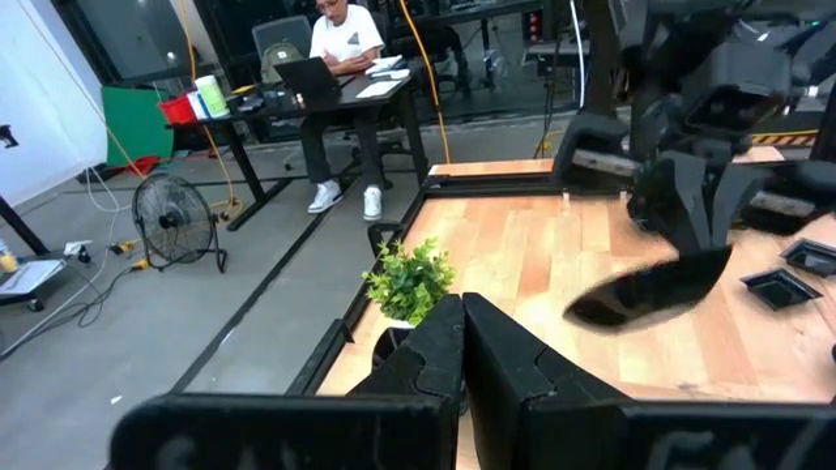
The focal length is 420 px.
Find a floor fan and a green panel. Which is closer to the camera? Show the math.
Floor fan: pixel (163, 210), depth ~ 230.8 cm
Green panel: pixel (137, 124), depth ~ 353.1 cm
Depths: 230.8 < 353.1
Closer to the camera: floor fan
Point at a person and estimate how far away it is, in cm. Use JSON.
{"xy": [342, 54], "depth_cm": 236.1}
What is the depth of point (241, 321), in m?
1.906
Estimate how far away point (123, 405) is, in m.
1.611
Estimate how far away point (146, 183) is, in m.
2.324
